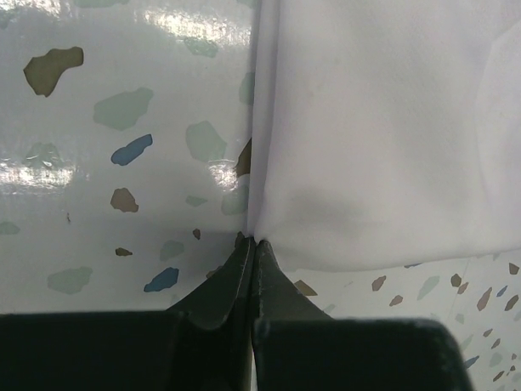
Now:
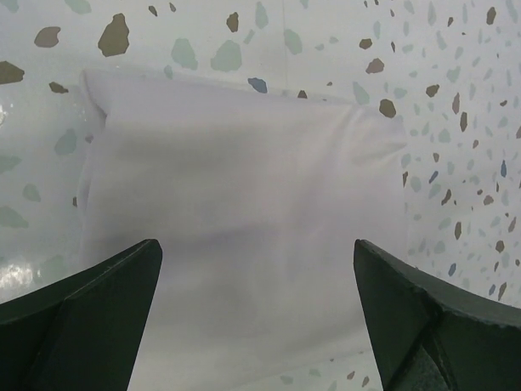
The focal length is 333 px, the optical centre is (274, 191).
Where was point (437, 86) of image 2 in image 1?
out of view
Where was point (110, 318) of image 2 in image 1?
on the gripper
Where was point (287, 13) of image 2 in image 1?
out of view
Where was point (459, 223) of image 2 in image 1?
out of view
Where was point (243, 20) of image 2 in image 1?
out of view
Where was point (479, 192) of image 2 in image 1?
out of view
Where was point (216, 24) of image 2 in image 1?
out of view
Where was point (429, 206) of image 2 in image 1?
out of view
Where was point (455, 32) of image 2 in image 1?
out of view
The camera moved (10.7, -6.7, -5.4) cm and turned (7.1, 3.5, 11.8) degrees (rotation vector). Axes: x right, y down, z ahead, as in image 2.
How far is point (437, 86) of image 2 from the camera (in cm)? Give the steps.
In image 1: out of view, so can't triangulate
Depth by eye ≈ 31.7 cm
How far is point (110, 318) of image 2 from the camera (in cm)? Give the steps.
In image 1: it moves with the camera, so can't triangulate
Depth by eye ≈ 10.1 cm
